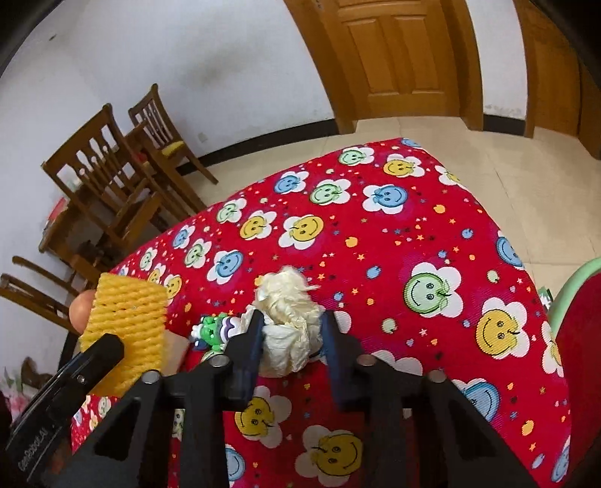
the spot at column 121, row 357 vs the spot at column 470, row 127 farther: the spot at column 470, row 127
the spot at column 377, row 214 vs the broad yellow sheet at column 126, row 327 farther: the spot at column 377, row 214
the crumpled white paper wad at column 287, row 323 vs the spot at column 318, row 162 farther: the spot at column 318, row 162
